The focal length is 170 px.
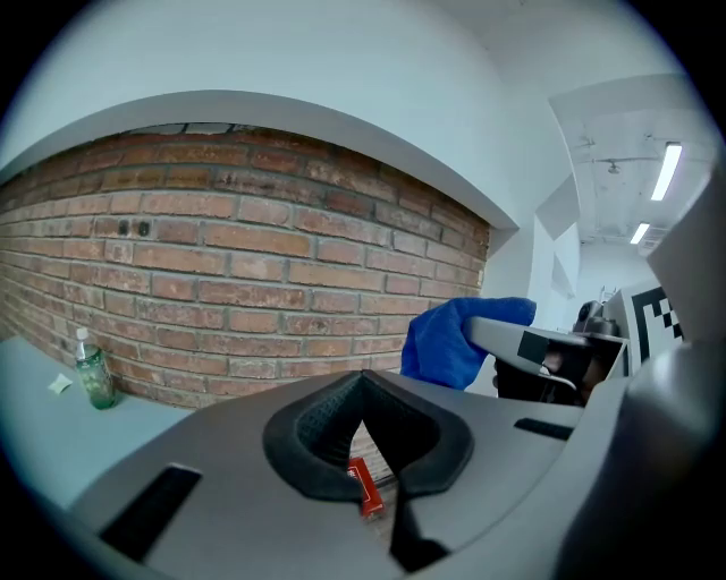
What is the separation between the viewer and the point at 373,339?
0.465m

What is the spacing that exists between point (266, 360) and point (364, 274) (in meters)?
0.318

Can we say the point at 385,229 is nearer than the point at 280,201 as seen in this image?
No

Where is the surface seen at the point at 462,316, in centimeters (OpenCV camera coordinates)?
(9.2, 2.6, 14.5)

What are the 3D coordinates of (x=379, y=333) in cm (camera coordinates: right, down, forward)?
(4.5, 12.7, 47.0)

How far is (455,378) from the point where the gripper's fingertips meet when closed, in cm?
7.5

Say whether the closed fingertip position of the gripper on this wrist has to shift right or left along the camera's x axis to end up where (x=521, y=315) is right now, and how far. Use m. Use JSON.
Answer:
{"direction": "right", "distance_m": 0.130}

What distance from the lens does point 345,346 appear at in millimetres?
433

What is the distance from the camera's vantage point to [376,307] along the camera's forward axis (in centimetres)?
45.3

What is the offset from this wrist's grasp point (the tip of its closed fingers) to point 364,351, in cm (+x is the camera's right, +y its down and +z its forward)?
(-0.4, 12.3, 34.9)

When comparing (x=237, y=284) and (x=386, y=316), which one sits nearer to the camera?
(x=237, y=284)

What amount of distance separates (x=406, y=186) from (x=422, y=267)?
0.242 metres

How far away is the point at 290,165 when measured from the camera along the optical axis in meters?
0.316

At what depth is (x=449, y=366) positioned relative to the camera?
0.424 feet

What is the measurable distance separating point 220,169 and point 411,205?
1.575 ft

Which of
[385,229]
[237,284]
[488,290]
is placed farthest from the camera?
[488,290]

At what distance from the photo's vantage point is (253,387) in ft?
1.145

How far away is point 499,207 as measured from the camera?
0.423 metres

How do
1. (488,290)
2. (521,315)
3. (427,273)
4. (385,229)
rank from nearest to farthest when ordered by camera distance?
(521,315), (385,229), (427,273), (488,290)

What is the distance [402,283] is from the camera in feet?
1.560

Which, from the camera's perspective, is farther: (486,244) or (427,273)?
(486,244)

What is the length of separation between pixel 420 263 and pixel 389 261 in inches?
4.25

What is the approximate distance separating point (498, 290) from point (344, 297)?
0.606 m

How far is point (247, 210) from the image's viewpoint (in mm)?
299

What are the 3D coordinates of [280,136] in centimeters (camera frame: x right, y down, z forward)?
(-18.8, -34.6, 29.2)

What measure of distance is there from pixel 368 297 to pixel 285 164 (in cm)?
37.1

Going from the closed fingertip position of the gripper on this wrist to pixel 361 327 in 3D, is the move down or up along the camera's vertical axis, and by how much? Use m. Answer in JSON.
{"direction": "down", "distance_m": 0.051}
